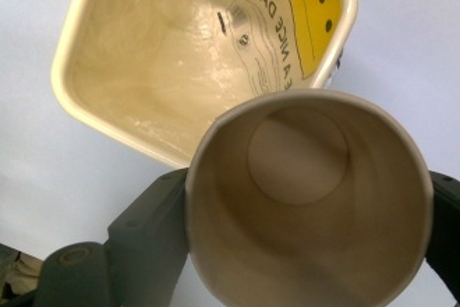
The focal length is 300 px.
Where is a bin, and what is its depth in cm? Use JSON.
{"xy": [138, 77], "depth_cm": 28.5}
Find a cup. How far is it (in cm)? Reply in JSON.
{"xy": [307, 210], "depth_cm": 17.0}
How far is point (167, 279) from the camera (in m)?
0.077
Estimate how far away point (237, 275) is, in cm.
10.0
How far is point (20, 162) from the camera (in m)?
0.342
